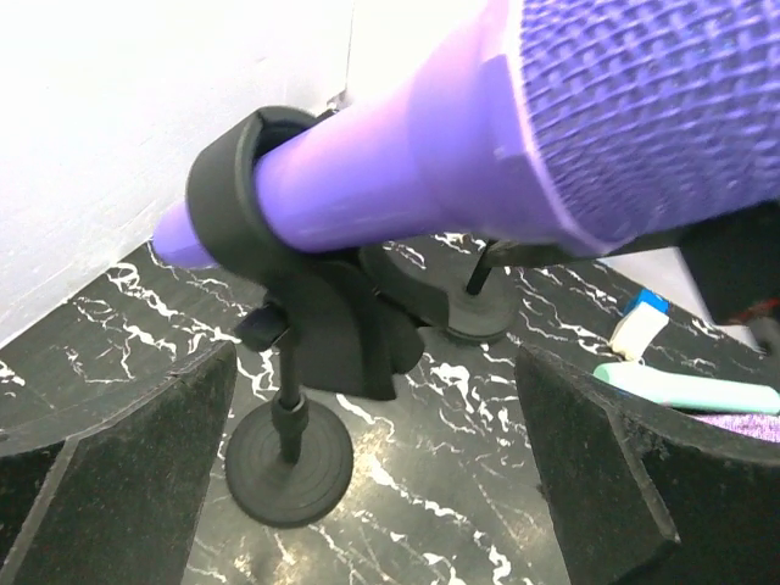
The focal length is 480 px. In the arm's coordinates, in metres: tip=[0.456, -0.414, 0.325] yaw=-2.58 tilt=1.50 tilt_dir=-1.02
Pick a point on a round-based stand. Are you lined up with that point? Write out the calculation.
Round-based stand: at (285, 494)
Spot straight below the gripper: (375, 354)
Offset right in the picture ≈ -0.031 m
Offset up in the picture ≈ 0.023 m (measured parallel to the ground, though from here the point appears below the landing spot)
Picture right, in the arm's axes = (cos(yaw), sin(yaw)) = (cos(-2.58), sin(-2.58)) = (-0.846, -0.533)
Picture up, in the arm's axes = (-sin(yaw), cos(yaw)) = (0.533, -0.846)
Move = offset right × picture right + offset up × picture up = -0.031 × (-0.846, -0.533) + 0.023 × (0.533, -0.846) = (0.038, -0.003) m
Goal = tip + move = (0.456, -0.414) + (0.038, -0.003) = (0.494, -0.417) m
Distance to move = √(0.038² + (-0.003)²) = 0.038 m
Lined up (within 0.02 m)? 0.038 ≥ 0.02, so no
